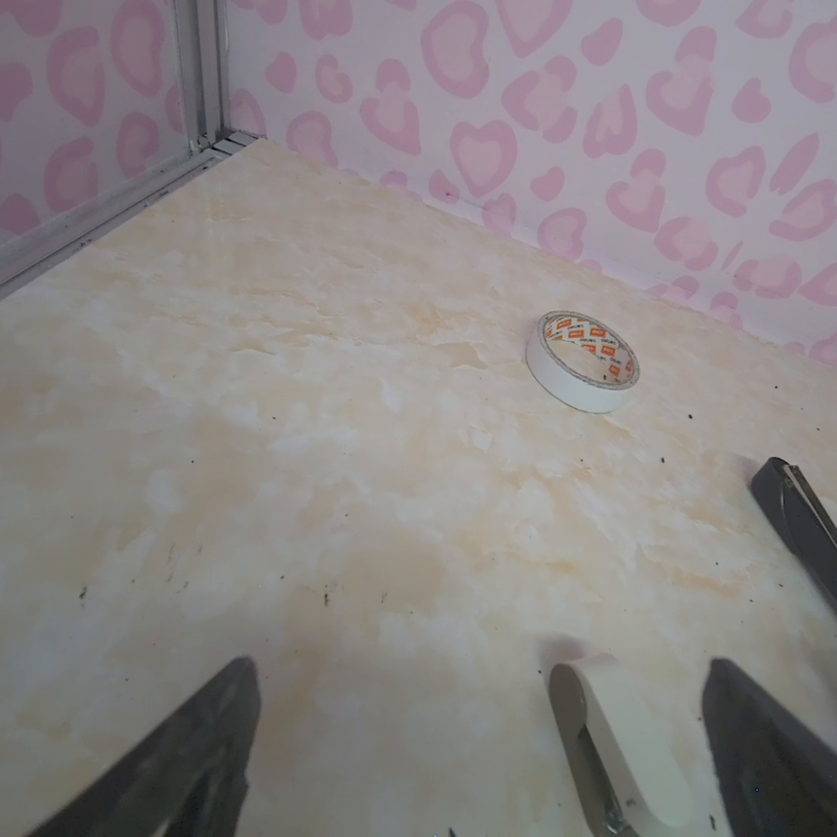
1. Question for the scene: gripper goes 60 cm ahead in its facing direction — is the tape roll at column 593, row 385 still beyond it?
no
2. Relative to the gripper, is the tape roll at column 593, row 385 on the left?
no
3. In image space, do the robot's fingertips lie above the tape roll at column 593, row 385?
no
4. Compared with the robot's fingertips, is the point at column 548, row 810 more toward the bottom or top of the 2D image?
bottom
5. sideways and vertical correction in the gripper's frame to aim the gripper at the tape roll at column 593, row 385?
right by 9.2 cm; down by 4.9 cm
